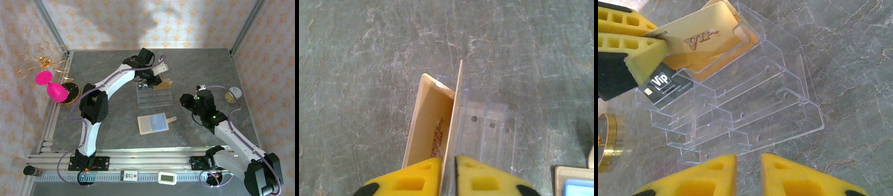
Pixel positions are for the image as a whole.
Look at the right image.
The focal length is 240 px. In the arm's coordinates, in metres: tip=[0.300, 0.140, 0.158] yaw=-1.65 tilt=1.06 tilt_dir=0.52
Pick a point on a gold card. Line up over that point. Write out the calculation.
Gold card: at (703, 33)
Where the gripper would land: (875, 163)
Gap right in the picture ≈ -0.086 m
Gap up in the picture ≈ 0.106 m
Picture right, in the arm's axes = (cos(yaw), sin(yaw)) = (cos(-1.65), sin(-1.65)) = (-0.079, -0.997)
Picture up, in the arm's axes = (-sin(yaw), cos(yaw)) = (0.997, -0.079)
Move = gap right × picture right + gap up × picture up = -0.086 × (-0.079, -0.997) + 0.106 × (0.997, -0.079) = (0.112, 0.077) m
Goal = tip + move = (0.300, 0.140) + (0.112, 0.077) = (0.412, 0.217) m
Length of the move = √(0.112² + 0.077²) = 0.136 m
Already lined up (within 0.02 m)? 0.136 ≥ 0.02, so no
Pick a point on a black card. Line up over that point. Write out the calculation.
Black card: at (662, 84)
Where the gripper would land: (875, 163)
Gap right in the picture ≈ -0.198 m
Gap up in the picture ≈ 0.090 m
Picture right, in the arm's axes = (cos(yaw), sin(yaw)) = (cos(-1.65), sin(-1.65)) = (-0.079, -0.997)
Picture up, in the arm's axes = (-sin(yaw), cos(yaw)) = (0.997, -0.079)
Move = gap right × picture right + gap up × picture up = -0.198 × (-0.079, -0.997) + 0.090 × (0.997, -0.079) = (0.105, 0.190) m
Goal = tip + move = (0.300, 0.140) + (0.105, 0.190) = (0.405, 0.330) m
Length of the move = √(0.105² + 0.190²) = 0.217 m
Already lined up (within 0.02 m)? 0.217 ≥ 0.02, so no
